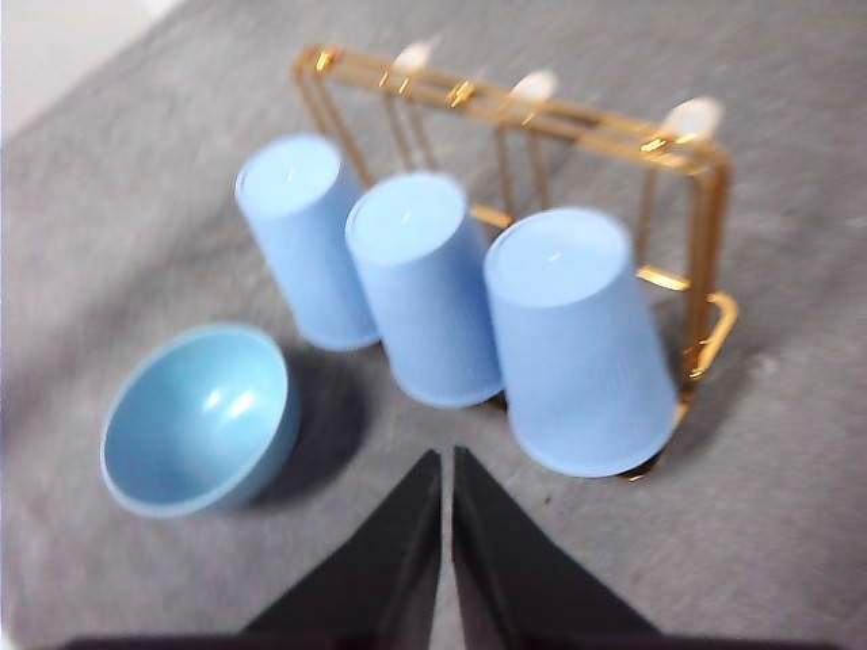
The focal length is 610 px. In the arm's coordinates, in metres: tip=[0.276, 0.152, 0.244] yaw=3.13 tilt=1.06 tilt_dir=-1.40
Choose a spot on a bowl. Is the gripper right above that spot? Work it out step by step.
Bowl: pixel (197, 421)
Going straight down, the gripper lands: below the image
Gap right in the image: about -0.228 m
Gap up in the image: about 0.142 m
Image right, in the arm's axes = (cos(yaw), sin(yaw)) = (cos(3.13), sin(3.13)) = (-1.000, 0.012)
Image up, in the arm's axes = (-sin(yaw), cos(yaw)) = (-0.012, -1.000)
Move = gap right * image right + gap up * image up = -0.228 * (-1.000, 0.012) + 0.142 * (-0.012, -1.000) = (0.226, -0.145) m
New position = tip + move = (0.276, 0.152) + (0.226, -0.145) = (0.502, 0.007) m
Length of the move = sqrt(0.226^2 + (-0.145)^2) = 0.269 m
Lined up (within 0.02 m)? 0.269 >= 0.02, so no
